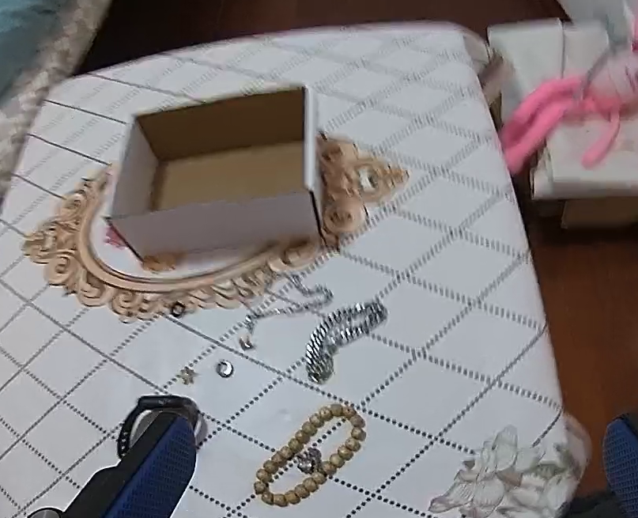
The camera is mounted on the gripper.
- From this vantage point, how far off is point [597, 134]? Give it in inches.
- 29.7 inches
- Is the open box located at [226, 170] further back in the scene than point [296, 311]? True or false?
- true
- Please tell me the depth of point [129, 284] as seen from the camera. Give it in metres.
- 0.426 metres
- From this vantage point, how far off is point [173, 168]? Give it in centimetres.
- 47.8 centimetres
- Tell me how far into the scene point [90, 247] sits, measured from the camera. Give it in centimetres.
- 45.2 centimetres
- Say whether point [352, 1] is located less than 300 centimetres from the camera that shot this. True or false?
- true
